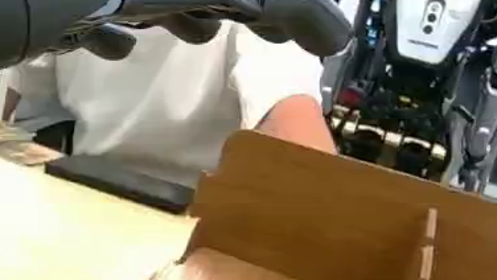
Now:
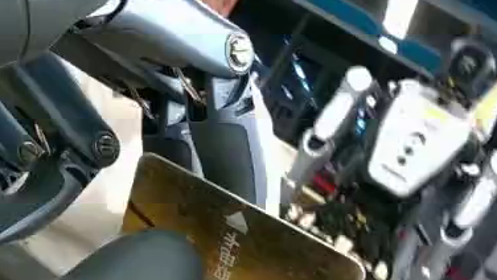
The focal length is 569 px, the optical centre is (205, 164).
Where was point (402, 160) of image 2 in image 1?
[428, 28]
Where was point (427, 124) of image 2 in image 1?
out of view
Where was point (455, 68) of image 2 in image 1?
out of view
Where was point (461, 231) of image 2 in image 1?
out of view
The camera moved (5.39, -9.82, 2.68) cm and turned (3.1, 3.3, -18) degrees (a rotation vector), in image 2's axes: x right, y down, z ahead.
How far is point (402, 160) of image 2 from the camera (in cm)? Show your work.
Same point in image 1: (428, 28)
Lens distortion: small
Corrected for the turn = (428, 28) rotated by (-3.1, -3.3, 18) degrees = (415, 130)
Disparity in y = 130 - 160 = -30 px
Pixels from centre = 130 - 164 = -34 px
Depth = (focal length * move down - pixels from centre * move ahead) / disparity = (569 * (-9.82) - (-34) * 2.68) / (-30) = (-5587.58 - (-91.12)) / (-30) = -5496.46 / (-30) = 183.2 cm
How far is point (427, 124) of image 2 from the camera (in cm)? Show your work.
Same point in image 1: out of view, so can't triangulate
Estimated depth: about 184.0 cm
